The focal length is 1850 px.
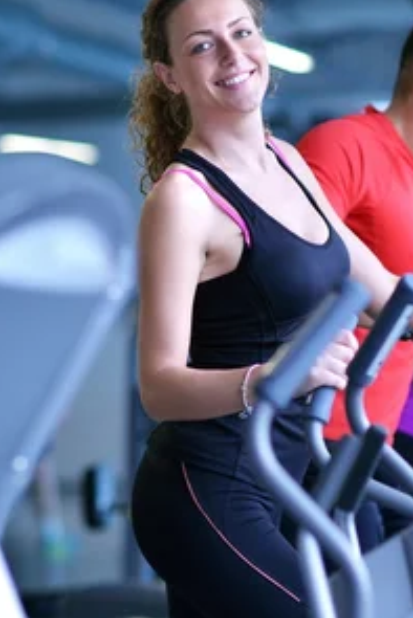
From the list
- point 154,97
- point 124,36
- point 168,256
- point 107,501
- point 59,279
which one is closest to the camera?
point 59,279

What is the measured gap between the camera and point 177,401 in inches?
85.4

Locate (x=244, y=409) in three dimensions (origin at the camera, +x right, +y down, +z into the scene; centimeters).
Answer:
(4, 12, 216)

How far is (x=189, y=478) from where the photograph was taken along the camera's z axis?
2.33 m

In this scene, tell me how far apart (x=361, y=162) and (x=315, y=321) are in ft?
5.42

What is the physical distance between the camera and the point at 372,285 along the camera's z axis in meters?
2.68

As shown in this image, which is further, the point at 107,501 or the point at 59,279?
the point at 107,501

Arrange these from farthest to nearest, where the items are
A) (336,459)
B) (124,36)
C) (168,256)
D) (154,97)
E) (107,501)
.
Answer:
(124,36) > (107,501) > (154,97) > (168,256) > (336,459)

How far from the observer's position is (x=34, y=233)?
0.99 meters

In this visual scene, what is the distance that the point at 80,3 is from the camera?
12749 mm

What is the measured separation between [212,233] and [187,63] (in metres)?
0.33

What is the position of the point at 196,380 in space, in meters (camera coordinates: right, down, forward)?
(-0.01, 0.08, 2.14)

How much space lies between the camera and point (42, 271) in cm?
100

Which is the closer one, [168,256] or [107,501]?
[168,256]

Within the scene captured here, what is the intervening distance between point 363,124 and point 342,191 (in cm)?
15

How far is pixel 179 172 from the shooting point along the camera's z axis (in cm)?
239

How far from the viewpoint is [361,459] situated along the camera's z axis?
60.5 inches

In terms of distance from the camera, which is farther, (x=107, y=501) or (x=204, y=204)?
(x=107, y=501)

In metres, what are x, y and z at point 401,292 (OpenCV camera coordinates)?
(0.17, -0.01, 1.60)

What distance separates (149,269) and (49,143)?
1385cm

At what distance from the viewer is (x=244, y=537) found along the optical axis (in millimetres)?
2257

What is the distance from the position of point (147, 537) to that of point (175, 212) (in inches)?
16.3

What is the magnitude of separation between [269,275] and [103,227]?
1.36m
